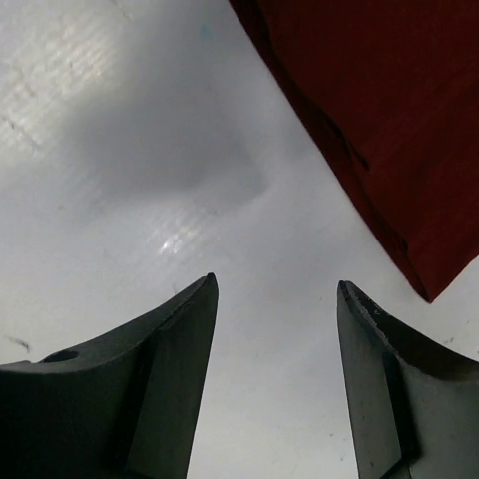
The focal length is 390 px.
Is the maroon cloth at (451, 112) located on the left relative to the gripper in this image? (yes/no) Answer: No.
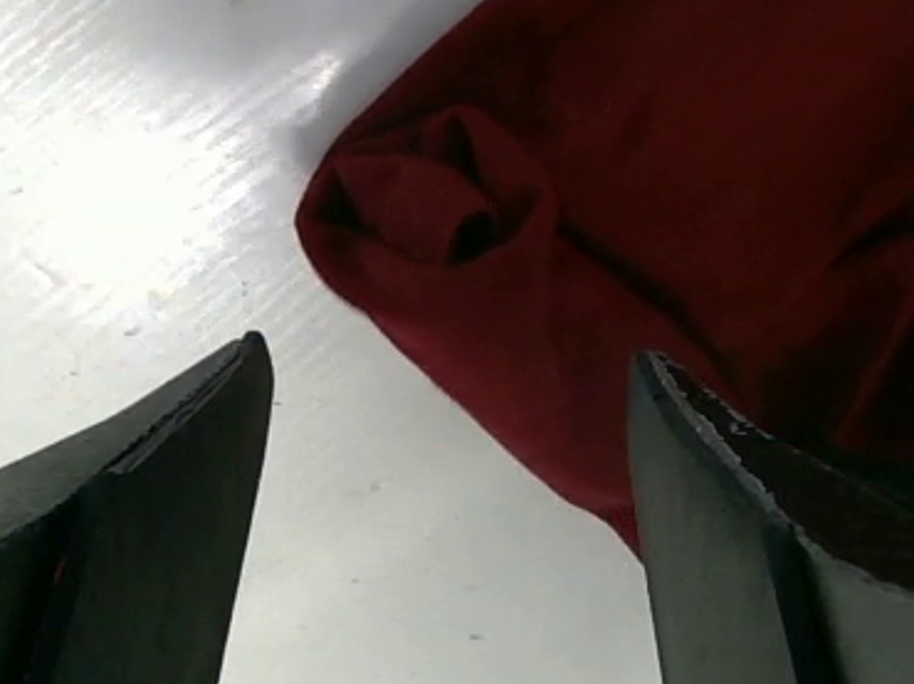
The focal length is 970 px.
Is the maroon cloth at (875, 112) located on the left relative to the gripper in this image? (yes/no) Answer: No.
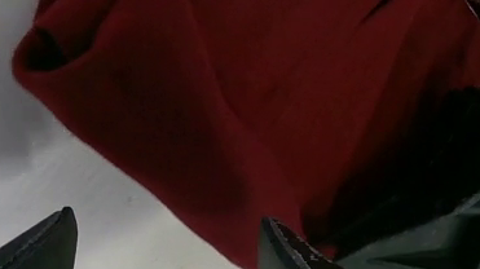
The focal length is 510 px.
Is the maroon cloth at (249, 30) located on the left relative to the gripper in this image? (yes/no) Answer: No.
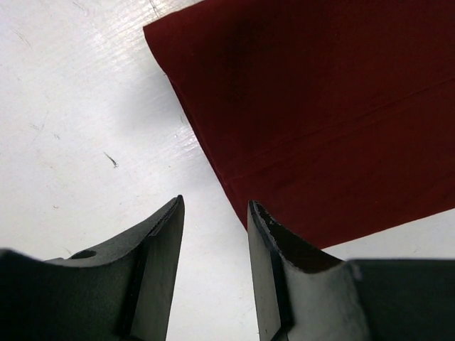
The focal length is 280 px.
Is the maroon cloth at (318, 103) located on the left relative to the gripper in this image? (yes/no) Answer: No.
